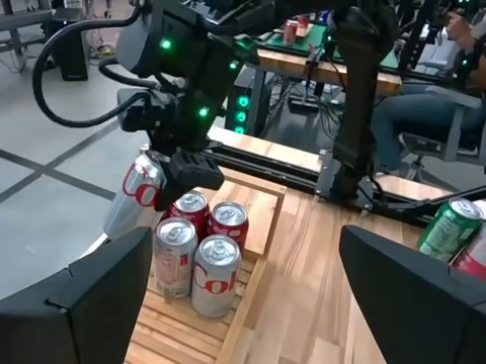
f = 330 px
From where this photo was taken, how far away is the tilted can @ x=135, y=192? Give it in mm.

394

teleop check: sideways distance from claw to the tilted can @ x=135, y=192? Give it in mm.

left by 113

